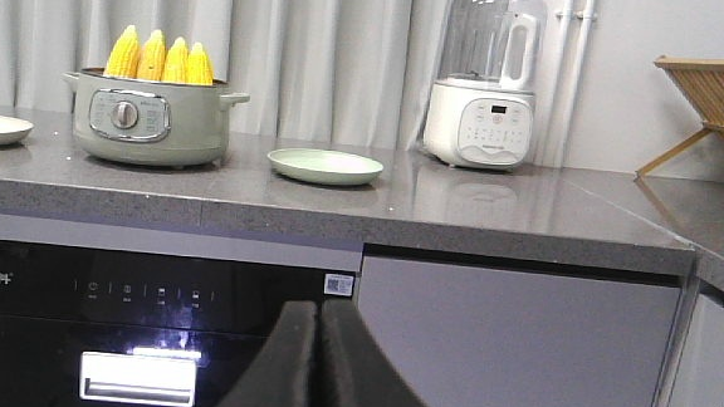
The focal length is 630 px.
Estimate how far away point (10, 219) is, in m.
0.846
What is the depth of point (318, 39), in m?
1.413
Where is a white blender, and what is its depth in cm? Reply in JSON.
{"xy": [485, 79], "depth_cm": 131.5}
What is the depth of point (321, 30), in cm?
140.5
